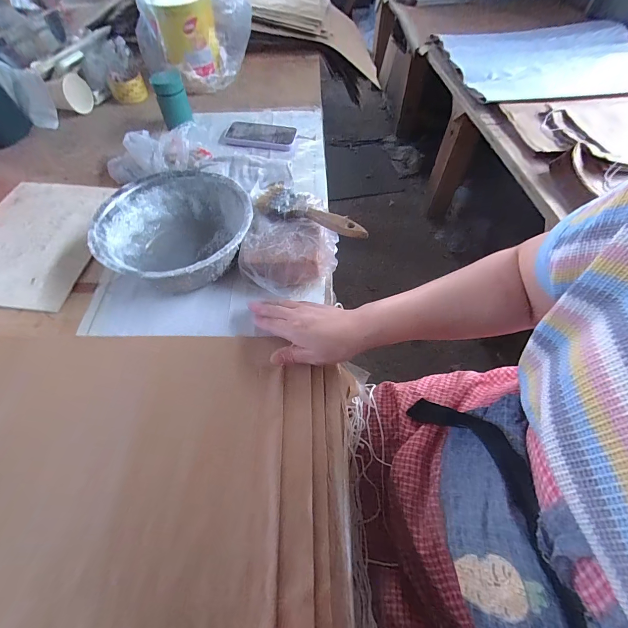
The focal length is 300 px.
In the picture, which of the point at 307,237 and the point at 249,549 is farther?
the point at 307,237

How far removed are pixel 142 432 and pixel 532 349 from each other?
41.2cm

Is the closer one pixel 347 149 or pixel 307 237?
pixel 307 237

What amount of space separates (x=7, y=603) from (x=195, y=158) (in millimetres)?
660

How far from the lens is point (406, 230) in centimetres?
148.3

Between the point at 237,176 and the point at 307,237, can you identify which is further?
the point at 237,176

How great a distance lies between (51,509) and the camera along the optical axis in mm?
289

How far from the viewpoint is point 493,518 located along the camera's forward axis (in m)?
0.260

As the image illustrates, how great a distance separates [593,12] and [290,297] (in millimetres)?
1929

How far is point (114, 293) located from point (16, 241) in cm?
22.8

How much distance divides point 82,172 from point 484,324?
783mm

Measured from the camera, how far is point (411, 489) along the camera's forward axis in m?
0.348

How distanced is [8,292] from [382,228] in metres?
1.394

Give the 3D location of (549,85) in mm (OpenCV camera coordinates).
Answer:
(827, -801, 1149)

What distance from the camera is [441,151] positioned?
1.297 m

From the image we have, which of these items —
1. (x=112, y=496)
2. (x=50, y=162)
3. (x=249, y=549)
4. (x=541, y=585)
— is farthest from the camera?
(x=50, y=162)

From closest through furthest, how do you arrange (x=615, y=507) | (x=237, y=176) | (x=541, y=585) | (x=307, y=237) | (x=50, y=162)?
1. (x=615, y=507)
2. (x=541, y=585)
3. (x=307, y=237)
4. (x=237, y=176)
5. (x=50, y=162)

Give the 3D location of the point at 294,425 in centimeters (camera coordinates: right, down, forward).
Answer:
(-2.4, 12.6, 33.5)

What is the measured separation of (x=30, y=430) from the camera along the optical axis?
337 mm

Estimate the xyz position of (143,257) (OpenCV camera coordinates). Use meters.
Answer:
(-0.273, -0.088, 0.472)

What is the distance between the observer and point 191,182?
494 mm

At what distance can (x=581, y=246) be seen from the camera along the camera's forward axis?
25.3 cm

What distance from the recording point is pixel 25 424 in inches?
13.40
